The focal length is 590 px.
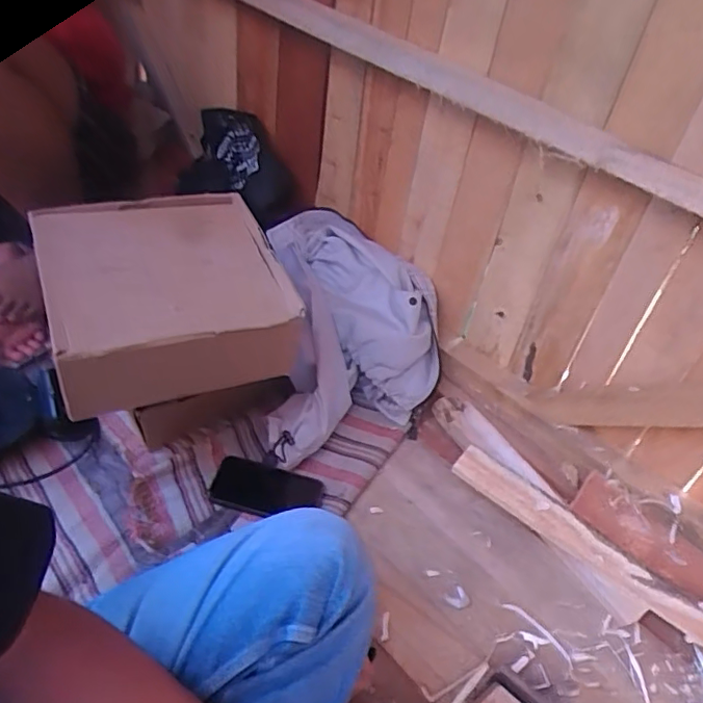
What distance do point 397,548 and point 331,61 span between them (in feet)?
2.390

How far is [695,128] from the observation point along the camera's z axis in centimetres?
64.0

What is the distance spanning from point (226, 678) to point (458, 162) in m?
0.732

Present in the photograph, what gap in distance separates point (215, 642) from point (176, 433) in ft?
1.607

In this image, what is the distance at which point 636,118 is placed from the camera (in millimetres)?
703

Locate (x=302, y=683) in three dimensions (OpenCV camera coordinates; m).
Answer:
(-0.040, 0.269, 0.474)

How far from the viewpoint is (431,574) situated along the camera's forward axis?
2.486 feet

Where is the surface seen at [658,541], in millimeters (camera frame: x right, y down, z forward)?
(405, 250, 771)

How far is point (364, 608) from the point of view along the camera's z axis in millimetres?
508

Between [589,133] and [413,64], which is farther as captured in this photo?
[413,64]

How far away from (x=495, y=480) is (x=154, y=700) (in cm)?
50.2

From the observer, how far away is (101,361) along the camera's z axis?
0.577 m

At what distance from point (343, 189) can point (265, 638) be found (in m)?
0.792

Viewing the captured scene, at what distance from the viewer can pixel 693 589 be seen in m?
0.732

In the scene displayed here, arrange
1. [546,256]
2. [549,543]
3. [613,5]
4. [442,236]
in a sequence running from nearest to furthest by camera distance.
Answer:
[613,5] → [549,543] → [546,256] → [442,236]

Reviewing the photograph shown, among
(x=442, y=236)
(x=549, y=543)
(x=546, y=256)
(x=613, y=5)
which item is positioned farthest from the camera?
(x=442, y=236)

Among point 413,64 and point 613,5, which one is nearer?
point 613,5

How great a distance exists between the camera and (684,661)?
70.7cm

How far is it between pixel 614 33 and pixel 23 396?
895mm

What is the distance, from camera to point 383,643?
26.97 inches

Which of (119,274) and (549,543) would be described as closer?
(119,274)

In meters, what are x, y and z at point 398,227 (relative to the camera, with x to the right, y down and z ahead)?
(0.082, -0.215, 1.014)

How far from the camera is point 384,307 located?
0.923 m
